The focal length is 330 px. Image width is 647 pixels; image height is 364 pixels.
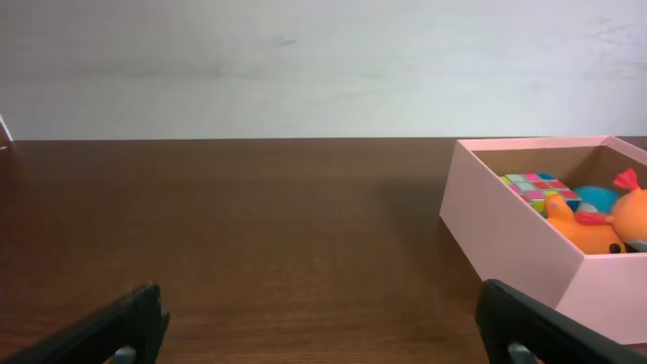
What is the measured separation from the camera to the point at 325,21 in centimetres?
53.4

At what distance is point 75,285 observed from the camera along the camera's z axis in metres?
0.315

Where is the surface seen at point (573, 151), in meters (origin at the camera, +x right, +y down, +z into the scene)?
(0.291, -0.037, 0.378)

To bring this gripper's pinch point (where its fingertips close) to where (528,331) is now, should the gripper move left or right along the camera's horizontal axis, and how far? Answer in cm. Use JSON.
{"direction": "right", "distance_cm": 4.7}

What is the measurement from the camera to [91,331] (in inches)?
2.62

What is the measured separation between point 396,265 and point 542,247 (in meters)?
0.137

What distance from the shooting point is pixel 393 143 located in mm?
609

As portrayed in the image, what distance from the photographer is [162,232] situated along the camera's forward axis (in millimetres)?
385

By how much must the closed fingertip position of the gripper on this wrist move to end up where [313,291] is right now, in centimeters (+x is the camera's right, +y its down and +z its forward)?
(-0.9, 6.9, 21.6)

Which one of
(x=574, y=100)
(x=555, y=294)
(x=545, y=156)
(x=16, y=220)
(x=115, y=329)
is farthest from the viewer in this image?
(x=574, y=100)

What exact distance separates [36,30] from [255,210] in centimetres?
48.0

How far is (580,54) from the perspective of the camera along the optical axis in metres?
0.571

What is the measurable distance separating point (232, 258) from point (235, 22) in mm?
388

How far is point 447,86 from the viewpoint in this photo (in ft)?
1.944

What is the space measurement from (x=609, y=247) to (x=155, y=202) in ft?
1.641

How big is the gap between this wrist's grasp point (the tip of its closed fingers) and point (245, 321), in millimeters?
217

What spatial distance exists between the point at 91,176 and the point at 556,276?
0.589 meters

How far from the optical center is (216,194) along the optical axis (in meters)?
0.456

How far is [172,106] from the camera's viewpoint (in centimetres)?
59.3

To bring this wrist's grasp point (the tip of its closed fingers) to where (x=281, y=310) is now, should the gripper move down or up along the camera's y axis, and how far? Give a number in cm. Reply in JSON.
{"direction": "down", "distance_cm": 8.0}

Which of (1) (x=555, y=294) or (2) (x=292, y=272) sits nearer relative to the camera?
(1) (x=555, y=294)

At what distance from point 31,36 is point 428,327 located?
28.19 inches

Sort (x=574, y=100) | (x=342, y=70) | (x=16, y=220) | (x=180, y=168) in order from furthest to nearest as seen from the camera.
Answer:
1. (x=574, y=100)
2. (x=342, y=70)
3. (x=180, y=168)
4. (x=16, y=220)

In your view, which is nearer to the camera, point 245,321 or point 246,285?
point 245,321

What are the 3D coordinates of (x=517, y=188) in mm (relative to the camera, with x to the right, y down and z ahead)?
(215, 6, 363)

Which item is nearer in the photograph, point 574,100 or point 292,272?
point 292,272

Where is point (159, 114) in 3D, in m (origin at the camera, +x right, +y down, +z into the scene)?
(-0.302, -0.125, 0.600)
